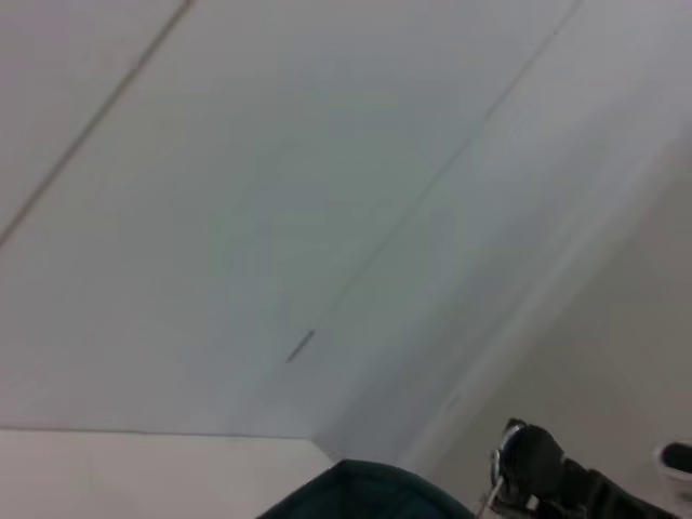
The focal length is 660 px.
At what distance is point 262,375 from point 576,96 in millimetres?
478

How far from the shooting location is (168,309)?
47.5 cm

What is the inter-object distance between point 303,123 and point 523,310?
0.905m

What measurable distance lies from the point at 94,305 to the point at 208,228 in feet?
0.287

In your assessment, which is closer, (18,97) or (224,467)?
(18,97)

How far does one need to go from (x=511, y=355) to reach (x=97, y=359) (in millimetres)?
1126

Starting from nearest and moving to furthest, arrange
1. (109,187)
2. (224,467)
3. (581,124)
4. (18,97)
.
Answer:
(18,97) < (109,187) < (224,467) < (581,124)

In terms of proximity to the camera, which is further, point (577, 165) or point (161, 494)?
point (577, 165)

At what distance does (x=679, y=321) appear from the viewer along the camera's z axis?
151.8 centimetres

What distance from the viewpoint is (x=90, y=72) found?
0.317m

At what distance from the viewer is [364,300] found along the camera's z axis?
697mm

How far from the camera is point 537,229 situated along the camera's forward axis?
986mm

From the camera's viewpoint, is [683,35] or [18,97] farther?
[683,35]

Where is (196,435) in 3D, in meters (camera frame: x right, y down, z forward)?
(-0.139, 0.168, 0.645)

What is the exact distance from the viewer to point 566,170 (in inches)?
35.70

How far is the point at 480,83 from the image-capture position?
584 millimetres

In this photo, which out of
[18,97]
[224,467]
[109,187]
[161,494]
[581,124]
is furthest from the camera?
[581,124]

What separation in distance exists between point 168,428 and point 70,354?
6.94 inches

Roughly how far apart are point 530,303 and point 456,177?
648 millimetres

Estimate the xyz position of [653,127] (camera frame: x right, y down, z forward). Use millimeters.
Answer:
(518, -224, 1096)

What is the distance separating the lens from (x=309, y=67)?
417 millimetres

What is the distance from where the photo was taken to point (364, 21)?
1.399ft

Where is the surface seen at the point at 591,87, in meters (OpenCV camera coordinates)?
(0.297, -0.207, 0.782)
